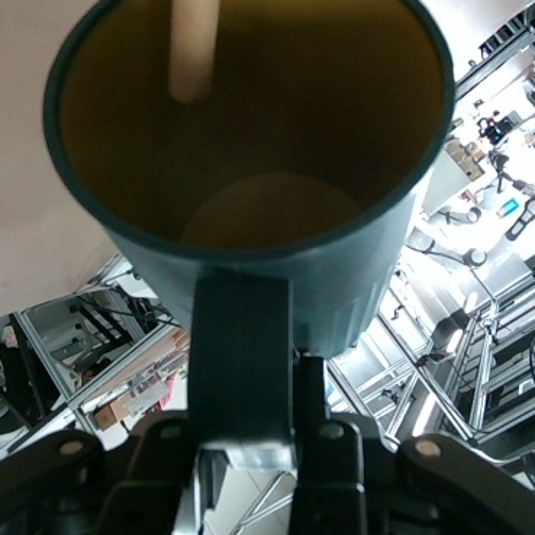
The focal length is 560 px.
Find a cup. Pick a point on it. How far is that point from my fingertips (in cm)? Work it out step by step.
Where the fingertips would meet: at (265, 408), depth ≈ 16.4 cm
Cup: at (287, 179), depth ≈ 18.4 cm
Ahead = object depth - fingertip depth = 18.4 - 16.4 = 2.0 cm
Right of the fingertips ≈ 0.6 cm
Down from the fingertips ≈ -6.8 cm
Straight-line distance = sqrt(ahead^2 + right^2 + down^2) = sqrt(2.0^2 + 0.6^2 + (-6.8)^2) = 7.1 cm
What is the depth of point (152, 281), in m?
0.114
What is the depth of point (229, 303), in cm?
9.8
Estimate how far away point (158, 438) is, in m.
0.115
